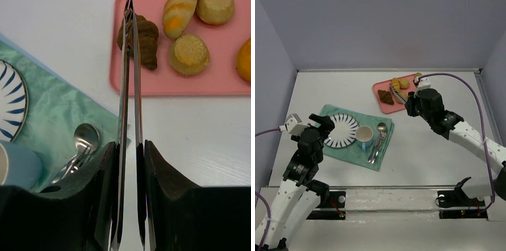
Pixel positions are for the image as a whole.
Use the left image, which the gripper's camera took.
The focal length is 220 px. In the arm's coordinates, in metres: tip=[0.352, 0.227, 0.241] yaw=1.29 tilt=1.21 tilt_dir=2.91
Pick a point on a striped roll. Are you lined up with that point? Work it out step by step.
Striped roll: at (180, 8)
Spot straight below the gripper: (130, 145)
Error right in the image ≈ 0.054 m
Error up in the image ≈ 0.239 m
Image right, in the arm's axes = (cos(yaw), sin(yaw)) = (cos(1.29), sin(1.29)) = (0.277, 0.961)
Image up, in the arm's axes = (-sin(yaw), cos(yaw)) = (-0.961, 0.277)
Move = error right * image right + error up * image up = 0.054 * (0.277, 0.961) + 0.239 * (-0.961, 0.277) = (-0.215, 0.118) m
Goal = tip + move = (0.352, 0.227) + (-0.215, 0.118) = (0.137, 0.345) m
Distance to move = sqrt((-0.215)^2 + 0.118^2) = 0.245 m
Lined up (within 0.02 m)? 0.245 >= 0.02, so no
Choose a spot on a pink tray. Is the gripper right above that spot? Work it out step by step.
Pink tray: at (222, 79)
Spot straight below the gripper: (130, 145)
Error right in the image ≈ 0.118 m
Error up in the image ≈ 0.146 m
Image right, in the arm's axes = (cos(yaw), sin(yaw)) = (cos(1.29), sin(1.29)) = (0.277, 0.961)
Image up, in the arm's axes = (-sin(yaw), cos(yaw)) = (-0.961, 0.277)
Move = error right * image right + error up * image up = 0.118 * (0.277, 0.961) + 0.146 * (-0.961, 0.277) = (-0.108, 0.154) m
Goal = tip + move = (0.352, 0.227) + (-0.108, 0.154) = (0.244, 0.381) m
Distance to move = sqrt((-0.108)^2 + 0.154^2) = 0.188 m
Lined up (within 0.02 m)? 0.188 >= 0.02, so no
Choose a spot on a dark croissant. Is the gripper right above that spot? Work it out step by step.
Dark croissant: at (145, 39)
Spot straight below the gripper: (130, 145)
Error right in the image ≈ -0.001 m
Error up in the image ≈ 0.204 m
Image right, in the arm's axes = (cos(yaw), sin(yaw)) = (cos(1.29), sin(1.29)) = (0.277, 0.961)
Image up, in the arm's axes = (-sin(yaw), cos(yaw)) = (-0.961, 0.277)
Move = error right * image right + error up * image up = -0.001 * (0.277, 0.961) + 0.204 * (-0.961, 0.277) = (-0.196, 0.056) m
Goal = tip + move = (0.352, 0.227) + (-0.196, 0.056) = (0.156, 0.283) m
Distance to move = sqrt((-0.196)^2 + 0.056^2) = 0.204 m
Lined up (within 0.02 m)? 0.204 >= 0.02, so no
